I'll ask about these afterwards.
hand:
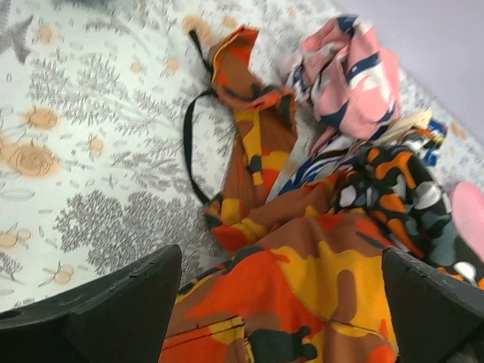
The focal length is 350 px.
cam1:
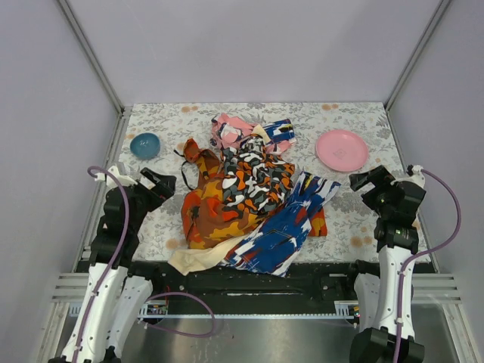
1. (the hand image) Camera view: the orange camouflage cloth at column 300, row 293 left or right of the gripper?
right
